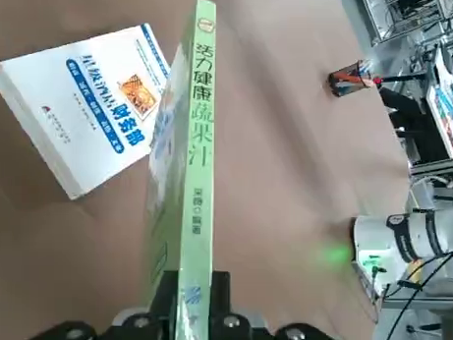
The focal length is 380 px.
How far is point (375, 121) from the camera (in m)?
1.37
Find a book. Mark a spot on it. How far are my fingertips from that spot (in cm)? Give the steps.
Where the fingertips would meet: pixel (197, 291), depth ≈ 15.6 cm
Book: pixel (84, 98), depth ≈ 47.7 cm
Ahead = object depth - fingertip depth = 47.7 - 15.6 = 32.1 cm
Right of the fingertips ≈ -16.0 cm
Down from the fingertips ≈ -13.7 cm
Distance = √(ahead² + right² + down²) = √(32.1² + (-16.0)² + (-13.7)²) = 38.4 cm
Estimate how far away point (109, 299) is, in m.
0.49
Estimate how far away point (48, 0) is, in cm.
51.8
